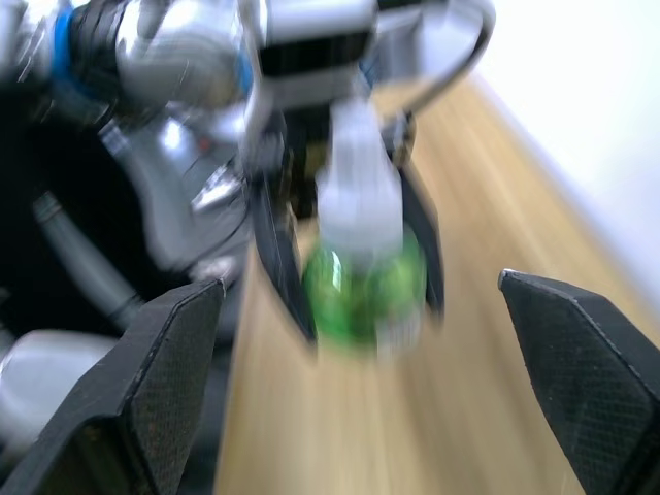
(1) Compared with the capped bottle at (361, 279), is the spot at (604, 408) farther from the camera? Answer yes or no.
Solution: no
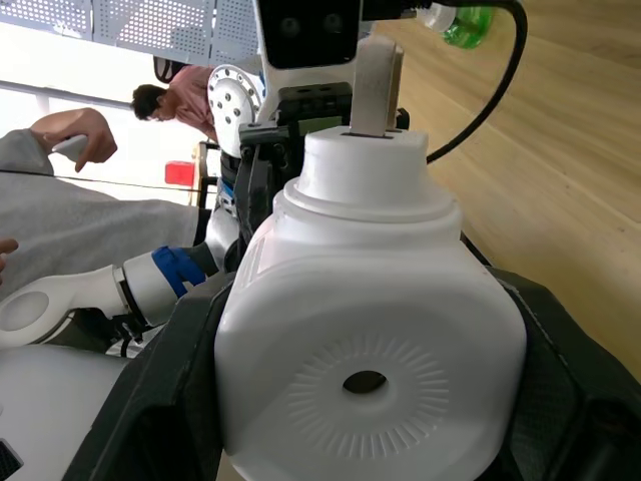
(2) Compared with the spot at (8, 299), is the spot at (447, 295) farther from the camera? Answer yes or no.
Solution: no
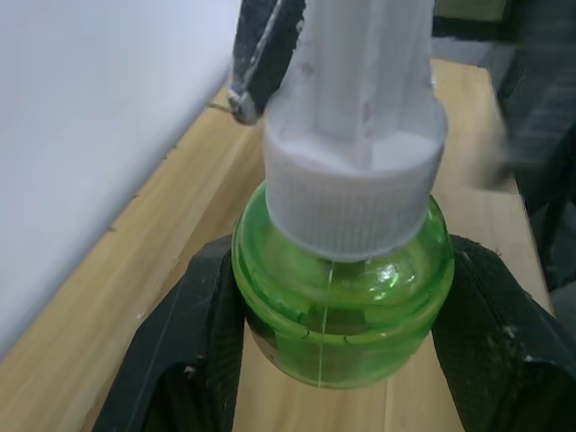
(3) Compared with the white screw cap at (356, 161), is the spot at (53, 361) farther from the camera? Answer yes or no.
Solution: yes
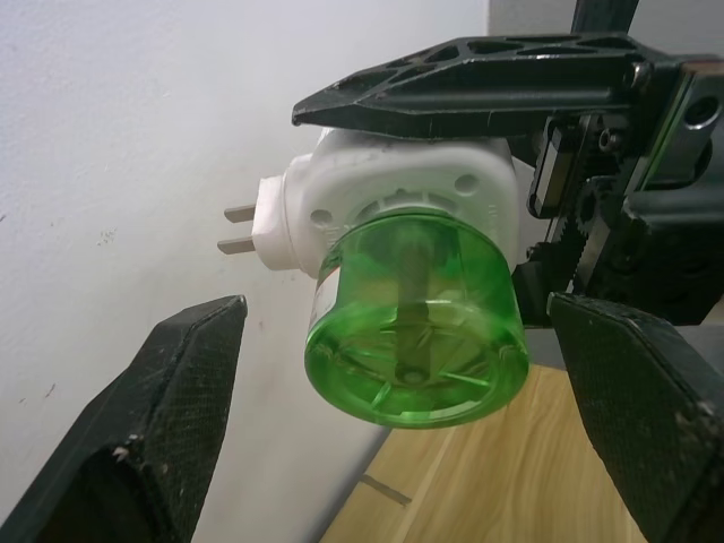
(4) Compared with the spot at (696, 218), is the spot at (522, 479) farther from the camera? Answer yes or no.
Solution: yes
